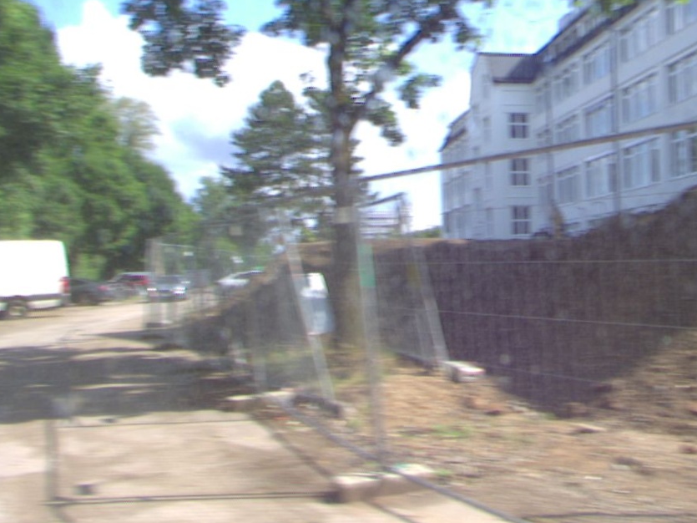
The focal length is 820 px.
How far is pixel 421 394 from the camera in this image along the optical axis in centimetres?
858

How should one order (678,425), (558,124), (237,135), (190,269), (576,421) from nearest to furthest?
(678,425) < (576,421) < (190,269) < (558,124) < (237,135)

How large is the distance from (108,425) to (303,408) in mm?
1859

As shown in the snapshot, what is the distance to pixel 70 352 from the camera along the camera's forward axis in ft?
50.7

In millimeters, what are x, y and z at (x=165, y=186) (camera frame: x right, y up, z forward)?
(-16725, 6685, 81163)

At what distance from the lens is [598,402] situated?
24.3 feet

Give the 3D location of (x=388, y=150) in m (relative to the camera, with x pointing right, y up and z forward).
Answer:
(0.76, 1.92, 14.91)

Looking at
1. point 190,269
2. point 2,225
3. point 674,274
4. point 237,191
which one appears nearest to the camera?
point 674,274

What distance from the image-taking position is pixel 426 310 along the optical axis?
13.4m

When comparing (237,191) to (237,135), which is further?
(237,135)

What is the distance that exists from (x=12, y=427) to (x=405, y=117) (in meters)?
8.92

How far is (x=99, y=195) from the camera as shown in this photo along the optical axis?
5685 centimetres

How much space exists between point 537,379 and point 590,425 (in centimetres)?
156

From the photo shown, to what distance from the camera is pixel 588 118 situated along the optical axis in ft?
194

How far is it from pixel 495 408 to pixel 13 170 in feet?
54.4

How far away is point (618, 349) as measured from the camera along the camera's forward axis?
8080 millimetres

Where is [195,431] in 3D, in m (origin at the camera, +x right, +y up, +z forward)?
(-1.37, -1.51, 7.85)

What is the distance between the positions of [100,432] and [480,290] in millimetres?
6267

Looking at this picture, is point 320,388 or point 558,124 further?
point 558,124

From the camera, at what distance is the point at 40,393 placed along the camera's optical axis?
10613mm

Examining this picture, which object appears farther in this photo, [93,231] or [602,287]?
[93,231]

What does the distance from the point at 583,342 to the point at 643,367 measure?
950 millimetres

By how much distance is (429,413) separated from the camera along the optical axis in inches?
320
